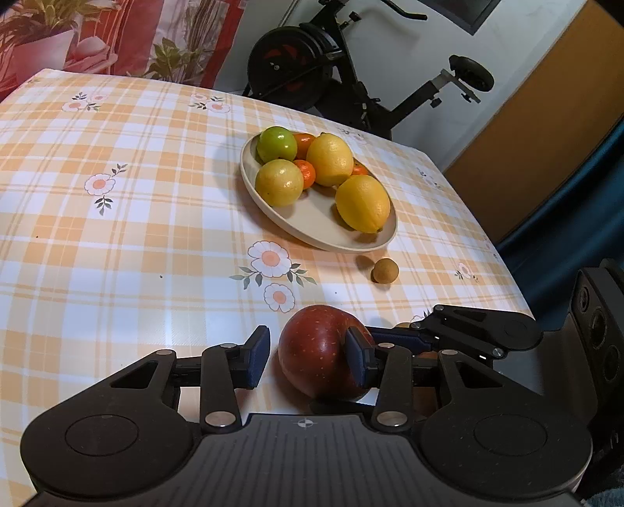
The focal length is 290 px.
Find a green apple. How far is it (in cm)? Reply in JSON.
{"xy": [276, 143], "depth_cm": 29.3}
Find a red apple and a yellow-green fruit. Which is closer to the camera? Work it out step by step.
Red apple: at (312, 360), depth ≈ 14.3 cm
Yellow-green fruit: at (362, 201), depth ≈ 28.9 cm
Depths: 14.3 < 28.9
Closer to the camera: red apple
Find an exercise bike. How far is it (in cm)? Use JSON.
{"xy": [291, 64], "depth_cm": 112.8}
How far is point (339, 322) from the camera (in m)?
0.16
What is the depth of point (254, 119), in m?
0.39
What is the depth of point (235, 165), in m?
0.30
